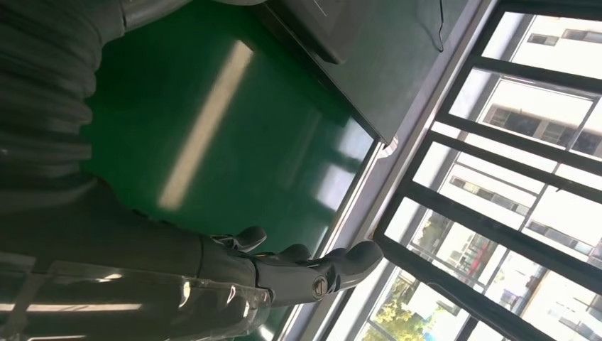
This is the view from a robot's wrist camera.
> What's the distance from my viewpoint to pixel (446,78)?
1.97 meters
> What's the camera's distance to pixel (488,92)?
2.20 meters
> Report the depth value at pixel (170,83).
0.25 meters
> I want to know how far pixel (446,78) is from pixel (170,83).
2.09 meters
